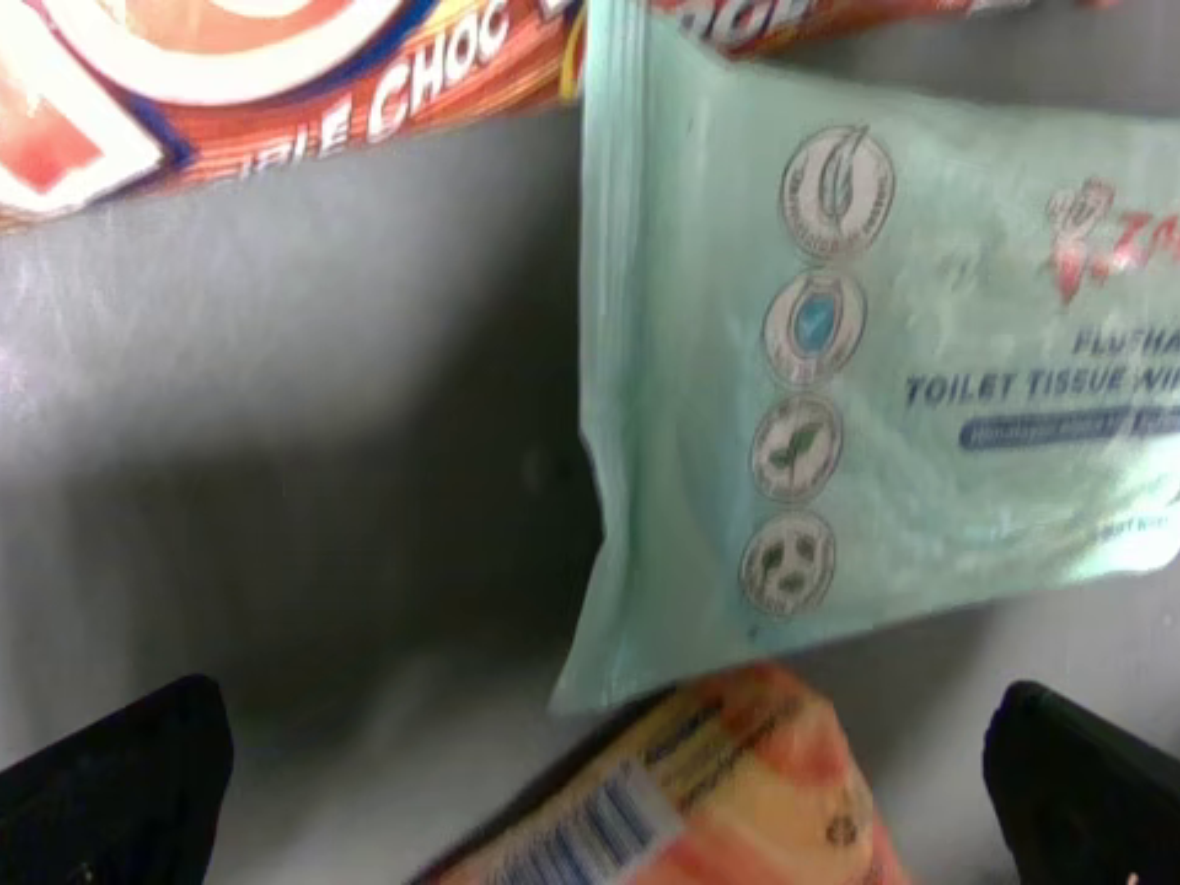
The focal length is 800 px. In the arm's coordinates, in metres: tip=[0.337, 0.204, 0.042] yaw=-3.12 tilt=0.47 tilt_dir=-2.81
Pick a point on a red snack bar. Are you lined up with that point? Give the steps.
Red snack bar: at (11, 109)
Where the gripper would land: (563, 682)
Gap right in the picture ≈ -0.048 m
Gap up in the picture ≈ 0.067 m
Picture right, in the arm's axes = (cos(yaw), sin(yaw)) = (cos(-3.12), sin(-3.12)) = (-1.000, -0.022)
Picture up, in the arm's axes = (-sin(yaw), cos(yaw)) = (0.022, -1.000)
Move = gap right × picture right + gap up × picture up = -0.048 × (-1.000, -0.022) + 0.067 × (0.022, -1.000) = (0.049, -0.066) m
New position = tip + move = (0.337, 0.204) + (0.049, -0.066) = (0.386, 0.138) m
Length of the move = √(0.049² + (-0.066)²) = 0.082 m
Lined up (within 0.02 m)? 0.082 ≥ 0.02, so no
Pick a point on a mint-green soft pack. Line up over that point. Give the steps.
Mint-green soft pack: at (928, 293)
Where the gripper would land: (563, 682)
Gap right in the picture ≈ 0.046 m
Gap up in the picture ≈ 0.049 m
Picture right, in the arm's axes = (cos(yaw), sin(yaw)) = (cos(-3.12), sin(-3.12)) = (-1.000, -0.022)
Picture up, in the arm's axes = (-sin(yaw), cos(yaw)) = (0.022, -1.000)
Move = gap right × picture right + gap up × picture up = 0.046 × (-1.000, -0.022) + 0.049 × (0.022, -1.000) = (-0.045, -0.050) m
New position = tip + move = (0.337, 0.204) + (-0.045, -0.050) = (0.292, 0.154) m
Length of the move = √((-0.045)² + (-0.050)²) = 0.067 m
Lined up before the move (within 0.02 m)? 0.067 ≥ 0.02, so no
